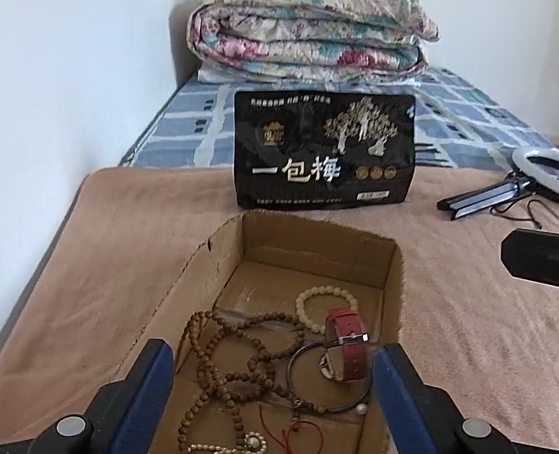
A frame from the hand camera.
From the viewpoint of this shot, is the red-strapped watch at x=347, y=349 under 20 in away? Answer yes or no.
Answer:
Yes
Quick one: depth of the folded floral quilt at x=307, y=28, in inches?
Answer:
That's 41.0 in.
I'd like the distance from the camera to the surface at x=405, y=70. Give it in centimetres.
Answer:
About 112.1 cm.
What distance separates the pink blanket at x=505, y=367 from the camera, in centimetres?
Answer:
Maybe 30.7 cm.
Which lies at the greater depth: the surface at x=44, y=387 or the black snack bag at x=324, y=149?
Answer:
I'd go with the black snack bag at x=324, y=149.
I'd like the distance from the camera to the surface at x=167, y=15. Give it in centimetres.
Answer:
The surface at x=167, y=15 sits about 95.7 cm away.
